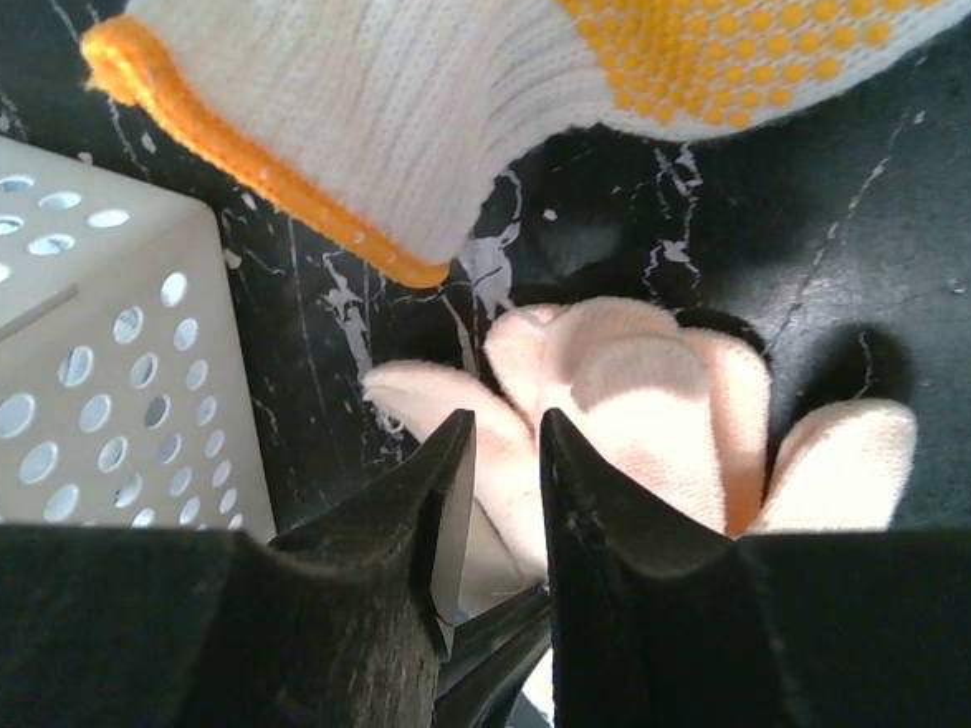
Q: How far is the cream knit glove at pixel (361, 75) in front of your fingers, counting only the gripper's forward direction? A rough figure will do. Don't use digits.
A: two centimetres
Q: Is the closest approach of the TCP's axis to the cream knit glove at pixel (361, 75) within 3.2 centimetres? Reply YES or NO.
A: NO
